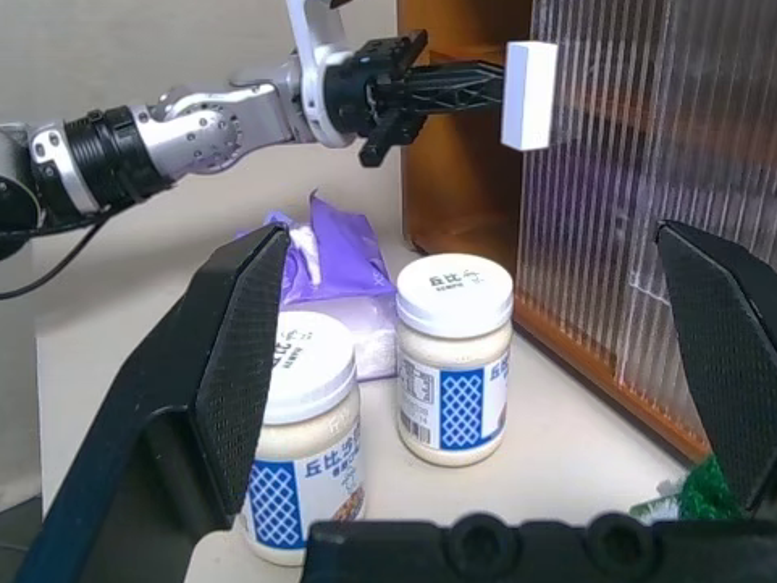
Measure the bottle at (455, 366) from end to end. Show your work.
True size ≈ 10.2 cm
Endpoints: (455, 254), (455, 465)
Size in the image = 465 − 254 = 211 px
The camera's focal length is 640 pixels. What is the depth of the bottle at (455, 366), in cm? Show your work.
Depth = focal length × true size ÷ size in the image = 640 × 10.2 ÷ 211 = 30.9 cm
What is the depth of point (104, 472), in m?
0.06
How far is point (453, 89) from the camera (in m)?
0.35
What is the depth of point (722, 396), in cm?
8.4
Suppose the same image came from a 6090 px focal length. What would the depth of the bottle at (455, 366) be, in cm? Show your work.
Depth = focal length × true size ÷ size in the image = 6090 × 10.2 ÷ 211 = 294.4 cm
